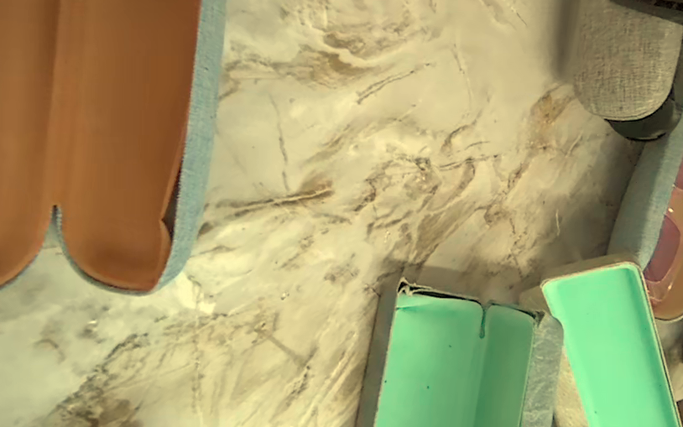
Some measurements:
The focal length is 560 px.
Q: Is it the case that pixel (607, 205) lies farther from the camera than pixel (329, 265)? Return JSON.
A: {"result": true}
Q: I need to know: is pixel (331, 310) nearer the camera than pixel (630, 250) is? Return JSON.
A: {"result": true}
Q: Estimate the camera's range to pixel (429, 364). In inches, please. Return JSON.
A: {"result_in": 12.6}
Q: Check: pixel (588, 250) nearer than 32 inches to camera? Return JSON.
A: {"result": true}
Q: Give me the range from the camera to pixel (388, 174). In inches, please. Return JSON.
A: {"result_in": 12.0}
